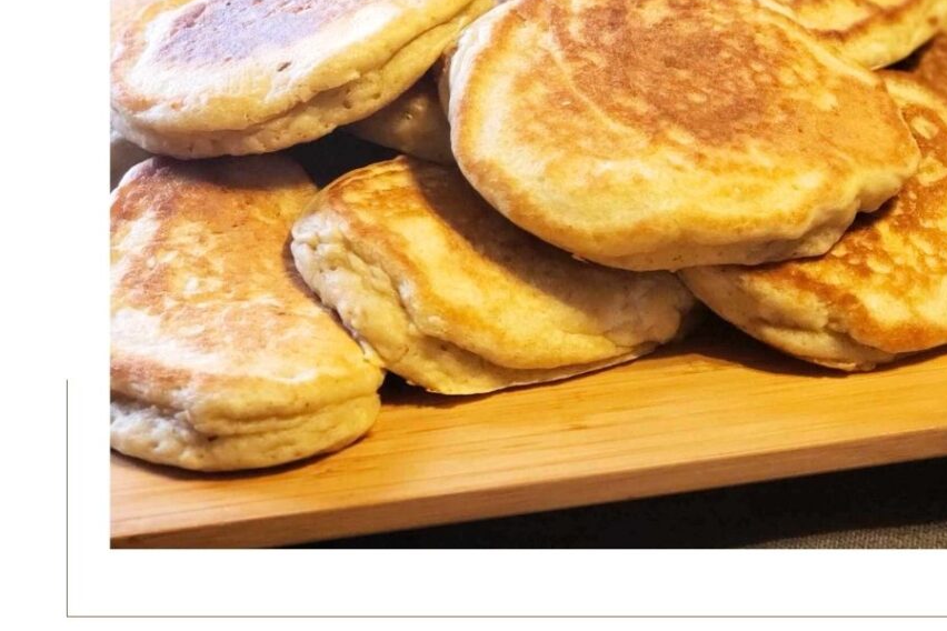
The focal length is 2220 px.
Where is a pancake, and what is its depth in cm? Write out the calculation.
Location: (670, 122)
Edges: (451, 84), (916, 163)
Span in the image = √((916 - 451)² + (163 - 84)²) = 472 px
Real span ≈ 10.7 cm
Distance from the camera = focal length × real span / span in the image = 2220 × 10.7 / 472 = 50.3 cm
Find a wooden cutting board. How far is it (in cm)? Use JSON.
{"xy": [589, 438], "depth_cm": 49.0}
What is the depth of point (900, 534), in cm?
50.7
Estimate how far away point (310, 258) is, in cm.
49.8
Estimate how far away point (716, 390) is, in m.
0.504
